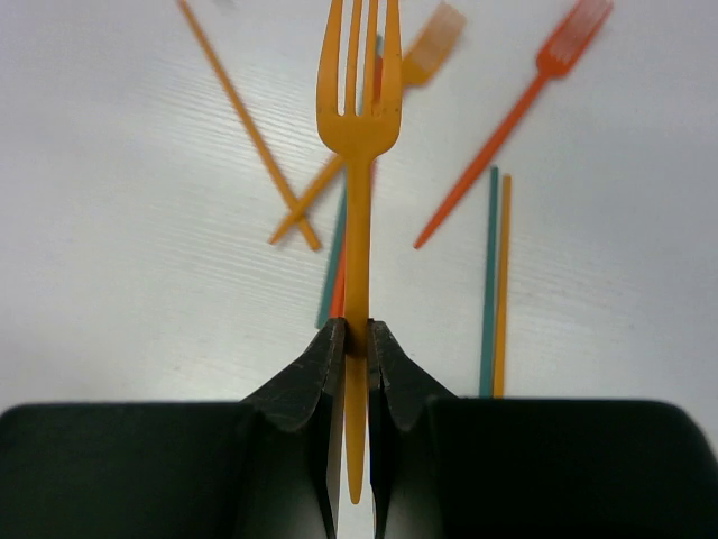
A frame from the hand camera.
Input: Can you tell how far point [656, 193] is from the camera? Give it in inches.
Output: 10.2in
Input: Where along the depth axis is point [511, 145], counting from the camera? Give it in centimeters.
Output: 26.7cm
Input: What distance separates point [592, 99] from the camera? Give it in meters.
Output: 0.263m
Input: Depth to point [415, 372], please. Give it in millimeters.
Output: 96mm
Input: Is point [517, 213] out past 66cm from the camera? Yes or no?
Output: No
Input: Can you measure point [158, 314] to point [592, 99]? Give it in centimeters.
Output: 30.4cm
